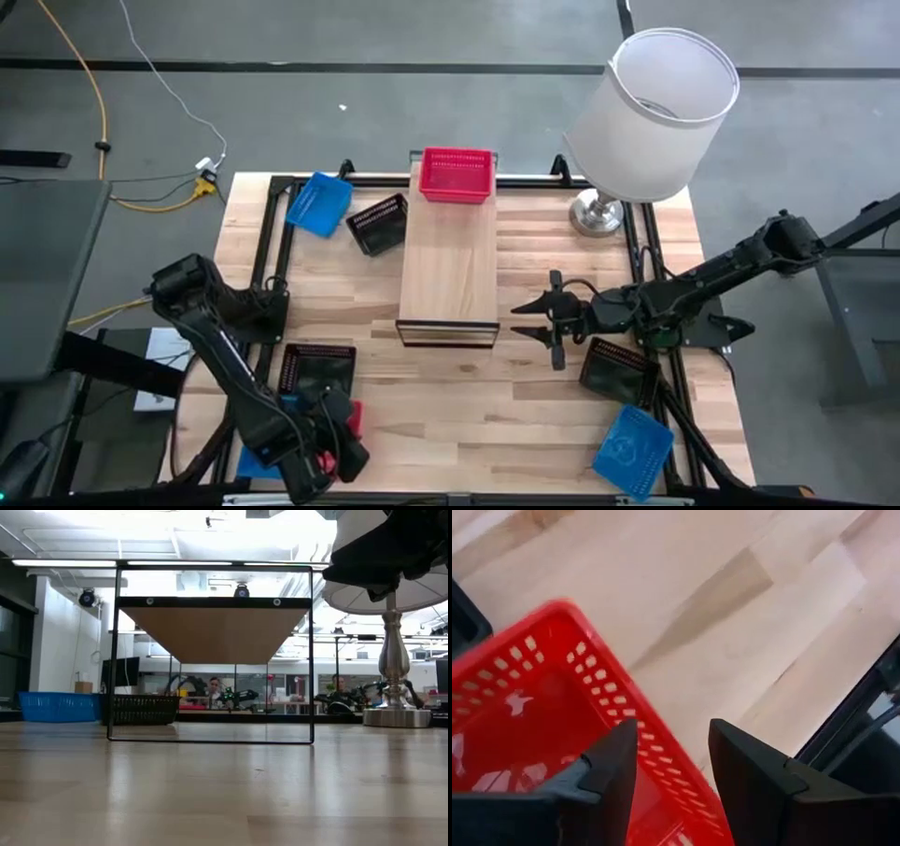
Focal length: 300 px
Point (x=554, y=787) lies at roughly 56 millimeters from the camera.
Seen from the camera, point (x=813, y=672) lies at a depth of 239 millimeters.
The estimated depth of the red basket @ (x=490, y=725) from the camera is 150 millimeters.
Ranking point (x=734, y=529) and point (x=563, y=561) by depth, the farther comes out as point (x=734, y=529).
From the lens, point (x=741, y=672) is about 217 millimeters away.
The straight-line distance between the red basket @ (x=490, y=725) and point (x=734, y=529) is 198 millimeters.
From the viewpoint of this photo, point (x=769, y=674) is 226 millimeters away.
